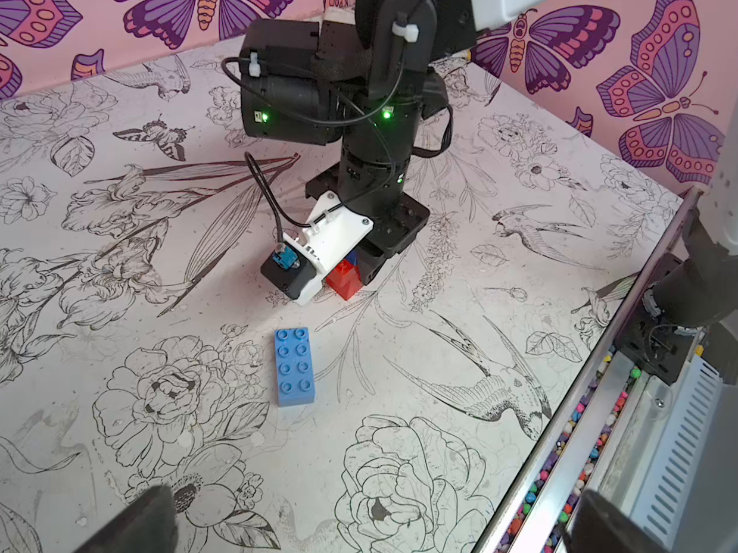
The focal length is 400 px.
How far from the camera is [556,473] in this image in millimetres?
364

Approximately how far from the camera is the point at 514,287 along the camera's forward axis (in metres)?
0.480

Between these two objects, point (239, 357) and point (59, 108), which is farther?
point (59, 108)

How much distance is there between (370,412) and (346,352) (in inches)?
2.39

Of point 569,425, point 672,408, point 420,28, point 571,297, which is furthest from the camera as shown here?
point 571,297

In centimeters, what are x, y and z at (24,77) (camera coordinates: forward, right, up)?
(53.8, -45.3, 24.5)

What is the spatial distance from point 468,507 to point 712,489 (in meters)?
0.252

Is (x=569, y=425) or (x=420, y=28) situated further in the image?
(x=569, y=425)

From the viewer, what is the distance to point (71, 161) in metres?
0.473

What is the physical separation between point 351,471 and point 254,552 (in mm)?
89

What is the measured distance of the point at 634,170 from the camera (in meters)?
0.671

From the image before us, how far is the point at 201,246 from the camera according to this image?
1.437 ft

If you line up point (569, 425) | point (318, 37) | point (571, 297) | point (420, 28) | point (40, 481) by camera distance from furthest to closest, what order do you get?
point (571, 297) → point (569, 425) → point (40, 481) → point (318, 37) → point (420, 28)

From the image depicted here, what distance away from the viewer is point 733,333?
0.496 m

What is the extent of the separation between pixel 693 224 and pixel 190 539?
0.538m

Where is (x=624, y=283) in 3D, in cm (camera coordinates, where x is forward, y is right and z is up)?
(51.5, 33.3, -0.9)

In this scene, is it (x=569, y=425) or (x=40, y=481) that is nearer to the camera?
(x=40, y=481)

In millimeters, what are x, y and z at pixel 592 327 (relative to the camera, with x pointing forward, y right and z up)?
(466, 263, -56)

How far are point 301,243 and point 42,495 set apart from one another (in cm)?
25.4

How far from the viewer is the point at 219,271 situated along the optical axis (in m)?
0.424

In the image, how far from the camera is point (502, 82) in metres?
0.759

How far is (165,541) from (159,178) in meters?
0.472

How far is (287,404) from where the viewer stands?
1.158 feet
